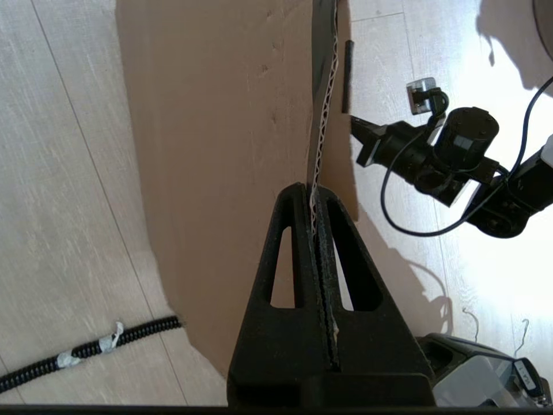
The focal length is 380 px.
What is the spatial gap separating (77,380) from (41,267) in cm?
19.4

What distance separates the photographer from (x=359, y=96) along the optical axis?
2.446 ft

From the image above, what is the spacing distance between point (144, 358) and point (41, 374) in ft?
0.493

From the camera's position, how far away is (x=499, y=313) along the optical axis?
1.016 meters

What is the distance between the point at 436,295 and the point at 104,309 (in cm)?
72.9

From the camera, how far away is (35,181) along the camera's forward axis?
53.7 centimetres

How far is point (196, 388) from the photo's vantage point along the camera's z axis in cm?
67.4

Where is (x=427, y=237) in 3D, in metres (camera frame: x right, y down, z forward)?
(0.351, 0.069, 0.868)

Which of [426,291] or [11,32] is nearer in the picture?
[11,32]

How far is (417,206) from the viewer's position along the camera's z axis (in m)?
0.849

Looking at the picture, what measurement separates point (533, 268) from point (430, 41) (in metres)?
0.702

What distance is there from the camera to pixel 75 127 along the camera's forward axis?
0.544 m

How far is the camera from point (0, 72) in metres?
0.504

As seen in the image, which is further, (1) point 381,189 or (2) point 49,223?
(1) point 381,189

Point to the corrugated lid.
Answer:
(217,144)

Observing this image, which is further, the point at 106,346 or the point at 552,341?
the point at 552,341

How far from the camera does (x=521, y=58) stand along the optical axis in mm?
947

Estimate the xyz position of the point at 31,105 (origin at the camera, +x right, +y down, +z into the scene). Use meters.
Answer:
(-0.343, -0.142, 0.522)
